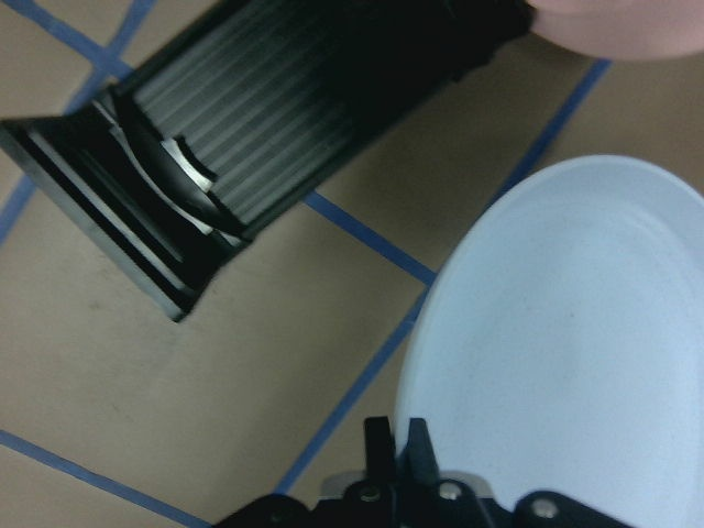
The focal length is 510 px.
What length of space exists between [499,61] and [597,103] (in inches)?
2.83

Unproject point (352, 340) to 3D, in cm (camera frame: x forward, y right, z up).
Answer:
(34.3, -0.2, -5.0)

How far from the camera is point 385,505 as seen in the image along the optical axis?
4.28 inches

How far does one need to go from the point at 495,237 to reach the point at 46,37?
25.7 cm

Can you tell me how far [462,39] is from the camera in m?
0.293

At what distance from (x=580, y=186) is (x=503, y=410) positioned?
0.088 m

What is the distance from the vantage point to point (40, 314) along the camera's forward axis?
12.14 inches

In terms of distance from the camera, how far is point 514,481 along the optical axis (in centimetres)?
19.6

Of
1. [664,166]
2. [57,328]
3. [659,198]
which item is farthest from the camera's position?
[664,166]

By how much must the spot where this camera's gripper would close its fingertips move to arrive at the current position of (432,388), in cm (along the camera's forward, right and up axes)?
(1.8, 1.5, 1.4)

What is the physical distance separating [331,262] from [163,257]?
10.6 cm

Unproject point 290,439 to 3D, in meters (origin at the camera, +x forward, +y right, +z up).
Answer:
(0.356, -0.045, -0.121)

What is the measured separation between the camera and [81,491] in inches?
13.53

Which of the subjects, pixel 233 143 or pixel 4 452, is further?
pixel 4 452

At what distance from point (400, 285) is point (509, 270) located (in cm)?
15.5

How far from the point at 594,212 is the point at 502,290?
0.153 ft

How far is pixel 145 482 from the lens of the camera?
0.349m

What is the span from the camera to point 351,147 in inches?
11.84

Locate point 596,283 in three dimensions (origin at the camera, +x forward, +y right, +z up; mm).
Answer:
(202, 96, -7)

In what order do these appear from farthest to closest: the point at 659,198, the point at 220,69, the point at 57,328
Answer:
the point at 57,328
the point at 220,69
the point at 659,198

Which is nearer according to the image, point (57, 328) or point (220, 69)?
point (220, 69)

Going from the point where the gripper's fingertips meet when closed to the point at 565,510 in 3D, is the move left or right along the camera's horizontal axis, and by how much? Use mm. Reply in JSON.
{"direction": "right", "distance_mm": 30}

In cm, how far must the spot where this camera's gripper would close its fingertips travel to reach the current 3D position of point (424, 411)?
2.1

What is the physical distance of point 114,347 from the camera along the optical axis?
12.62 inches

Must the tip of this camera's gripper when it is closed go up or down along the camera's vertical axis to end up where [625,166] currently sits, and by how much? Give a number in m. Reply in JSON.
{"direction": "up", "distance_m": 0.092}

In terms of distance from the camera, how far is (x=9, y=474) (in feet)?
1.093

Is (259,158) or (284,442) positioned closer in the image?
(259,158)
